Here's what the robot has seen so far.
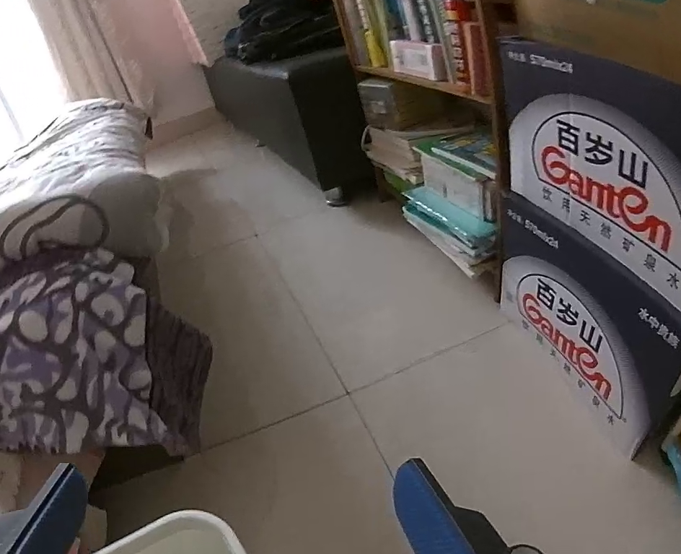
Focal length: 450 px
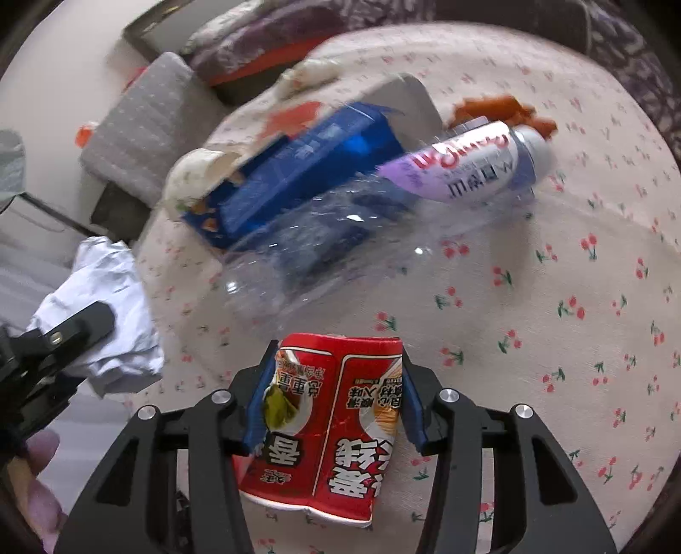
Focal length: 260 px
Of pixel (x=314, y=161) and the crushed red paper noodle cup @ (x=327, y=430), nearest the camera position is the crushed red paper noodle cup @ (x=327, y=430).
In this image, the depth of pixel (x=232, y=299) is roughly 18.8 cm.
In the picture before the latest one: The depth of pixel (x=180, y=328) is 50.1 cm.
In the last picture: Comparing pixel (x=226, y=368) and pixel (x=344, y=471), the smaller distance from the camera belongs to pixel (x=344, y=471).
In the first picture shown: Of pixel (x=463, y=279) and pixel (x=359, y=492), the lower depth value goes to pixel (x=359, y=492).
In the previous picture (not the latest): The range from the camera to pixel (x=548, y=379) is 64.1 cm.
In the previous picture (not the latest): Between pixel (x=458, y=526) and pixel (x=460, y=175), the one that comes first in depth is pixel (x=458, y=526).
